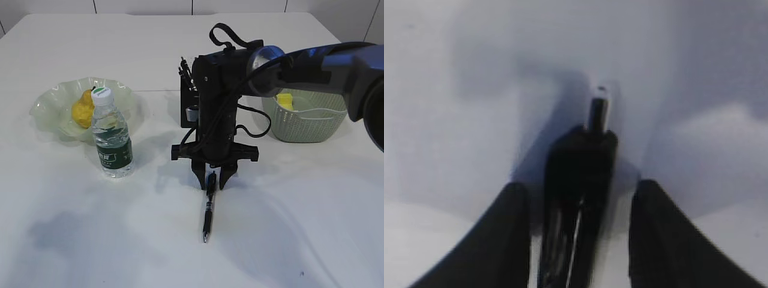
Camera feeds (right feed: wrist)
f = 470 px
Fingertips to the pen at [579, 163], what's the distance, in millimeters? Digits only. 17
